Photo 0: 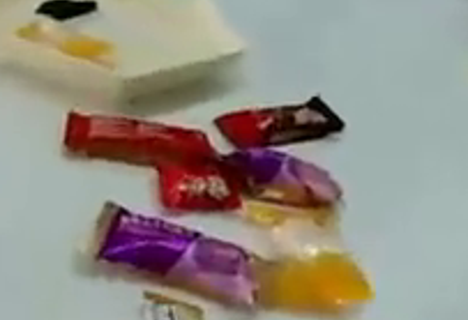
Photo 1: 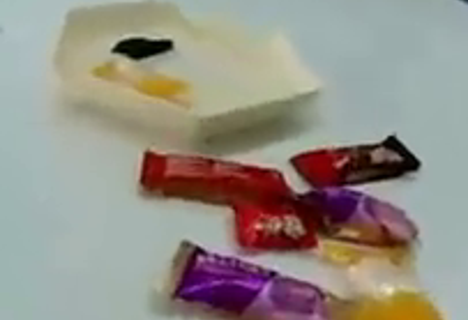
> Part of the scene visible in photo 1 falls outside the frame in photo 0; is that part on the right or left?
left
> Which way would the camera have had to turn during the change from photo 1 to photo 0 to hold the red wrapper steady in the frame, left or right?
left
